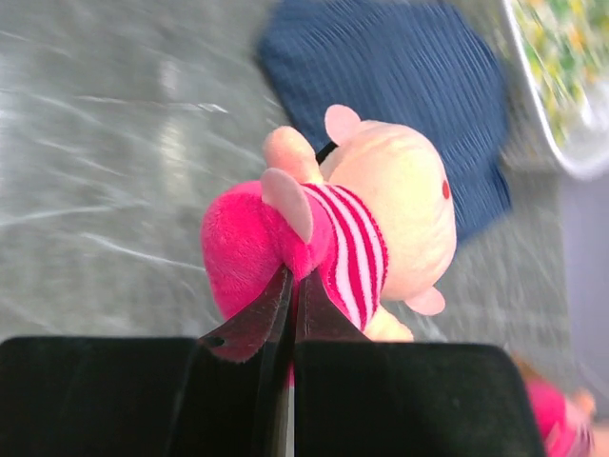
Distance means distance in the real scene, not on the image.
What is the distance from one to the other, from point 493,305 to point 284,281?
0.42m

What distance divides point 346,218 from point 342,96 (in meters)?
0.20

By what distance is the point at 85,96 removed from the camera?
0.27 m

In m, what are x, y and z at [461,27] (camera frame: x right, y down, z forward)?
(0.147, -0.196, 0.364)

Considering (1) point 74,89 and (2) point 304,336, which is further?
(1) point 74,89

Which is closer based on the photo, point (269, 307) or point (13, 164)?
point (269, 307)

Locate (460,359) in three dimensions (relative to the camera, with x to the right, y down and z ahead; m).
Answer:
(0.013, 0.012, 0.033)

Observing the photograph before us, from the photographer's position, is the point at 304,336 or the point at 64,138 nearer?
the point at 304,336

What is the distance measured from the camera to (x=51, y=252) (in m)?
0.25

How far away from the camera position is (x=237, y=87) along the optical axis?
1.046 ft

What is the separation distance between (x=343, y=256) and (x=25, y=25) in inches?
10.81

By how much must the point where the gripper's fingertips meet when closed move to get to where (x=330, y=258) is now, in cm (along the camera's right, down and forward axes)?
(1.2, -0.6, -0.9)

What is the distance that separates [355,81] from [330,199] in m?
0.21

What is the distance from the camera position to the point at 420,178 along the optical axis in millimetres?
189

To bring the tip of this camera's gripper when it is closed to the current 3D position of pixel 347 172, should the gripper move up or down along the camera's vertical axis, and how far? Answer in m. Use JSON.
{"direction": "up", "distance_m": 0.045}

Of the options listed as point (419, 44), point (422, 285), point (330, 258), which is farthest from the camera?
point (419, 44)

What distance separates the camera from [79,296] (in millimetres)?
258

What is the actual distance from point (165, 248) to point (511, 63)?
0.38 m

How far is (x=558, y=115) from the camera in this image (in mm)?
431

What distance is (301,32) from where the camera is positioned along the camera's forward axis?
0.32 m

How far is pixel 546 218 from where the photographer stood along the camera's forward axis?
1.730ft

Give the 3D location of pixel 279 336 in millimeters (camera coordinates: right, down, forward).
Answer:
(-7, 23, 79)

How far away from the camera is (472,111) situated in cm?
37.3

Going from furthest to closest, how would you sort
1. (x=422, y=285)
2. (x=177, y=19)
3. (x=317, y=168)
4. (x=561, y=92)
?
(x=561, y=92)
(x=177, y=19)
(x=422, y=285)
(x=317, y=168)

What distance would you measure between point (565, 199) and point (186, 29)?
55.5cm

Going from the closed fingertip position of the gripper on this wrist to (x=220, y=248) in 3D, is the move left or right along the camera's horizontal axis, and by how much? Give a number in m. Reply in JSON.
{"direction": "left", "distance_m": 0.030}

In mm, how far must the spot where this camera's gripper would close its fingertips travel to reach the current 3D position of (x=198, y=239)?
171
